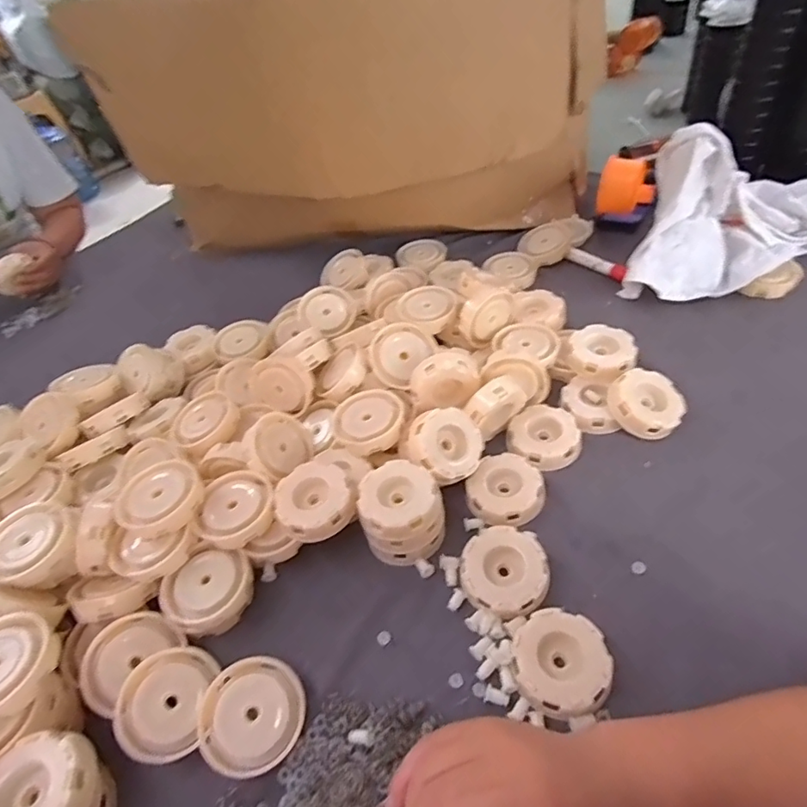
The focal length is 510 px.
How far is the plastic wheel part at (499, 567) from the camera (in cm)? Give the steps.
Endpoints: (502, 525), (502, 620)
Physical span ≈ 7.4 cm
Span in the image = 620 − 525 = 95 px
Distance from the camera = focal length × physical span ÷ span in the image = 510 × 7.4 ÷ 95 = 39.7 cm
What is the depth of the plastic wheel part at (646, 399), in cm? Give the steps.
Endpoints: (606, 404), (686, 404)
Physical span ≈ 7.6 cm
Span in the image = 686 − 606 = 80 px
Distance from the camera = focal length × physical span ÷ span in the image = 510 × 7.6 ÷ 80 = 48.5 cm
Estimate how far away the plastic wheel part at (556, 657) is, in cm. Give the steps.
Endpoints: (558, 608), (558, 720)
Physical span ≈ 7.8 cm
Span in the image = 720 − 608 = 112 px
Distance from the camera = focal length × physical span ÷ span in the image = 510 × 7.8 ÷ 112 = 35.5 cm
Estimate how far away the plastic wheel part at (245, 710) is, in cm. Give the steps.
Endpoints: (251, 656), (251, 779)
Physical span ≈ 8.5 cm
Span in the image = 779 − 656 = 123 px
Distance from the camera = focal length × physical span ÷ span in the image = 510 × 8.5 ÷ 123 = 35.2 cm
